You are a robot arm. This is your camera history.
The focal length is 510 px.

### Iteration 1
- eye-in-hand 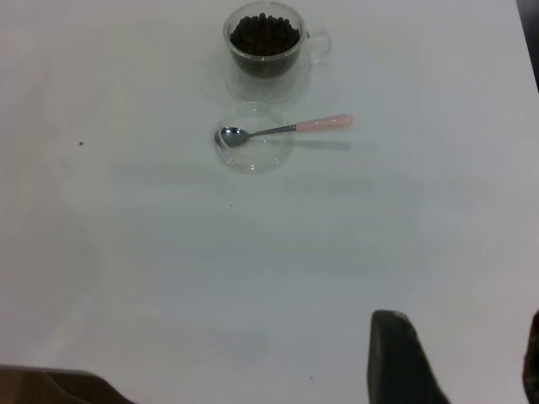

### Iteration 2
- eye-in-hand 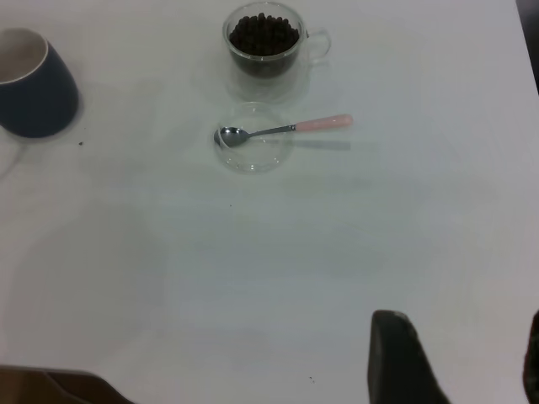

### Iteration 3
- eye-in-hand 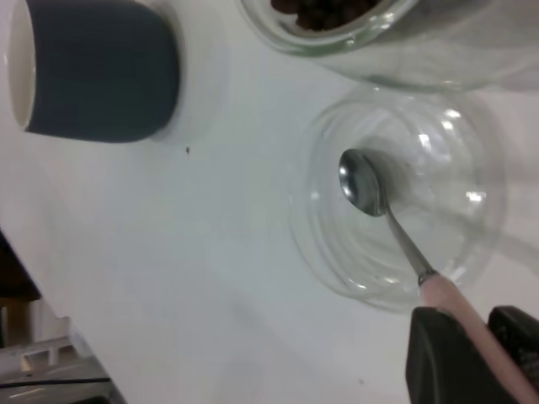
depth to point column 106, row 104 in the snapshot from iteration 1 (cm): 59
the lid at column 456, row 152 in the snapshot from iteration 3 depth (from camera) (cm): 17
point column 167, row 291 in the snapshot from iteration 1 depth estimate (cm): 48
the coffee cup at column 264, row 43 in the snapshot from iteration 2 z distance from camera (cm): 54
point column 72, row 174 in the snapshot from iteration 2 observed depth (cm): 55
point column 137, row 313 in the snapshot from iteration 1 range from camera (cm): 47
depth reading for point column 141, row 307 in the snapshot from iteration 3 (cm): 40
